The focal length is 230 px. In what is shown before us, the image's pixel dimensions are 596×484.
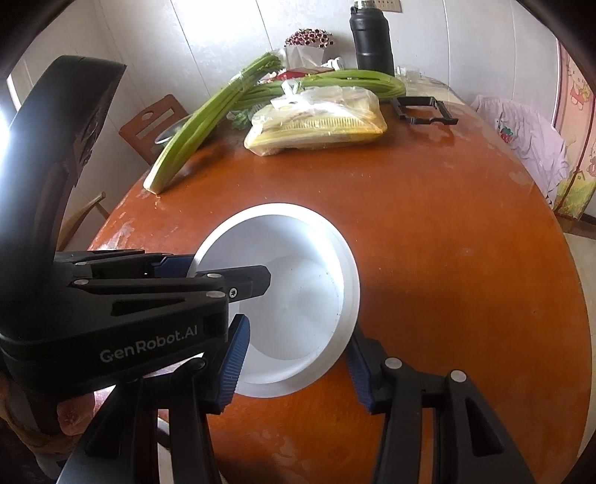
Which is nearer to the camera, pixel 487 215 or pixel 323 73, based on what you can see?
pixel 487 215

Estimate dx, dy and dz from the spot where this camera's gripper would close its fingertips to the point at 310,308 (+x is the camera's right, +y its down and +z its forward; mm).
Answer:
(9, -5, 19)

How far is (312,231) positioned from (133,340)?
4.03 inches

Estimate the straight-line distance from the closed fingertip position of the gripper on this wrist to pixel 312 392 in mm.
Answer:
58

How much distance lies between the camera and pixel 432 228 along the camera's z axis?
19.4cm

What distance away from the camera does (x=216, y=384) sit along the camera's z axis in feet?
0.220

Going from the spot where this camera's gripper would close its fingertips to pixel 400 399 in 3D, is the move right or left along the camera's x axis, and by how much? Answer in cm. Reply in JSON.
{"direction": "right", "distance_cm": 3.2}

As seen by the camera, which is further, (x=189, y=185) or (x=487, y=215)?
(x=189, y=185)

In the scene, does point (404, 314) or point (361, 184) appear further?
point (361, 184)

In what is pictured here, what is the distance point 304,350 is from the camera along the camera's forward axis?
13.5 cm

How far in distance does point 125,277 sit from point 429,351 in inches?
8.19

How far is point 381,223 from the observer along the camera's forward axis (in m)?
0.211

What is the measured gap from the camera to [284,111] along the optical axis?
293 mm

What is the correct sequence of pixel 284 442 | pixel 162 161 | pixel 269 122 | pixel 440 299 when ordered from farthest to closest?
pixel 162 161
pixel 269 122
pixel 440 299
pixel 284 442

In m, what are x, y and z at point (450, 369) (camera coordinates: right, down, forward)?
(0.111, 0.078, 0.122)

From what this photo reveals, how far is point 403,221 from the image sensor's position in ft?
0.675

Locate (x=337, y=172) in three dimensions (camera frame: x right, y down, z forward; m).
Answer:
(0.053, -0.110, 0.270)

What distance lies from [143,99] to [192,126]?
3.795ft

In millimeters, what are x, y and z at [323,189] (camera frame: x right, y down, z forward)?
(33, -83, 257)

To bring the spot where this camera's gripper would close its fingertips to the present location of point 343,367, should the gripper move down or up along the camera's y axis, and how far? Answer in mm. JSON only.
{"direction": "down", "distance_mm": 38}

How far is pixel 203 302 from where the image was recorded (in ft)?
0.226

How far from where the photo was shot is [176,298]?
0.220ft

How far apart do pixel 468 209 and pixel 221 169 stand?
0.365m

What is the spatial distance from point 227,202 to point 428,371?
28.9 cm

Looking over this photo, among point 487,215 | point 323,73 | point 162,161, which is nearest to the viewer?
point 487,215

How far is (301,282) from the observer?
6.19 inches

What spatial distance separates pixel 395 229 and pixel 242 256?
0.142m
